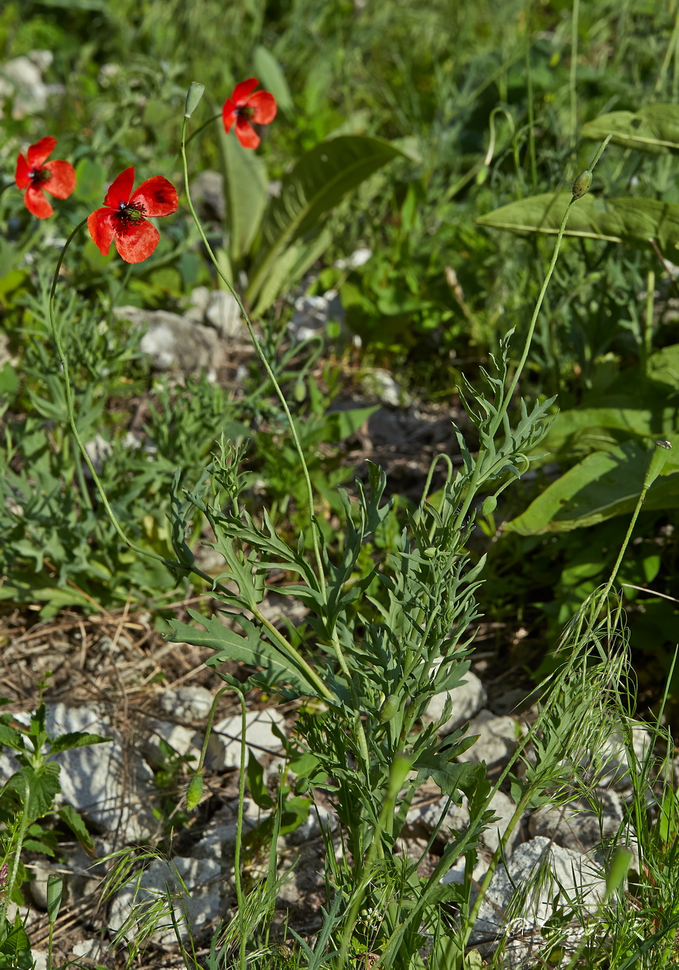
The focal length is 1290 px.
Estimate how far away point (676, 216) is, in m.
0.789
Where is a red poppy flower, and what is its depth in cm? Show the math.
Position in the image: (132, 216)
Edges: (104, 254), (162, 177)
Apparent size = √((162 − 104)² + (254 − 177)²) = 96 px
Physical size ≈ 5.1 cm
Distance = focal length × physical size ÷ apparent size = 1290 × 5.1 ÷ 96 = 68.5 cm
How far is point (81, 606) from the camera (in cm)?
88.0
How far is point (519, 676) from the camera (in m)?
0.857
